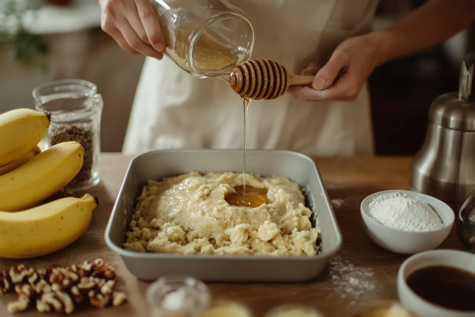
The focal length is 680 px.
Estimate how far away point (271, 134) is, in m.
0.939
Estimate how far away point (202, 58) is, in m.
0.763
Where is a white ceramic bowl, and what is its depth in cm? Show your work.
Location: (408, 237)
Edges: (364, 228), (451, 226)
Apparent span = sqrt((451 - 364)**2 + (228 - 226)**2) = 87 px
True span ~ 8.7 cm
Distance = focal length * true span / apparent span = 680 * 8.7 / 87 = 68.0 cm
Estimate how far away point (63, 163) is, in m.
0.734
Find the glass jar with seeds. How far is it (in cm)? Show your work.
Location: (74, 122)
Edges: (61, 80), (93, 186)
Apparent span = sqrt((93 - 61)**2 + (186 - 80)**2) = 111 px
True span ~ 13.2 cm
Distance = focal length * true span / apparent span = 680 * 13.2 / 111 = 80.9 cm
